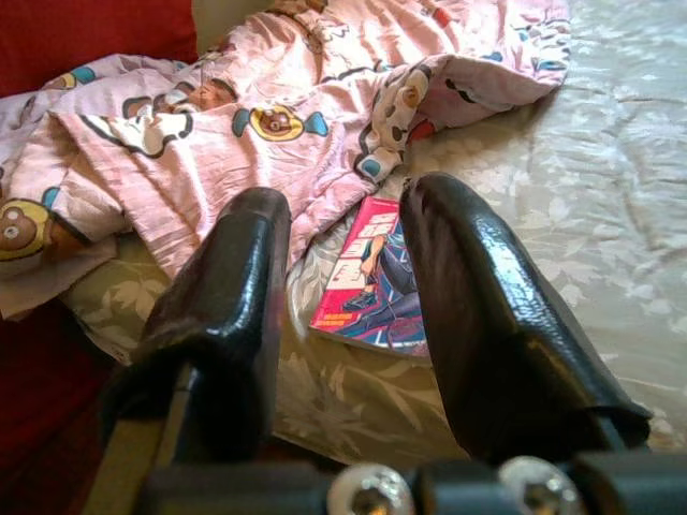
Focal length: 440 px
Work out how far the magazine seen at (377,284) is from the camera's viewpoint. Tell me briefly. Somewhere near 0.472 meters.
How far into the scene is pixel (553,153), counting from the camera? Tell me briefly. 0.618 meters from the camera.
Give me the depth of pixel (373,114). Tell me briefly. Close to 0.630 meters.
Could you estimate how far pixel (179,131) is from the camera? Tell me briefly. Depth: 0.593 meters.
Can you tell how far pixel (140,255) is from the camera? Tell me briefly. About 0.529 meters.
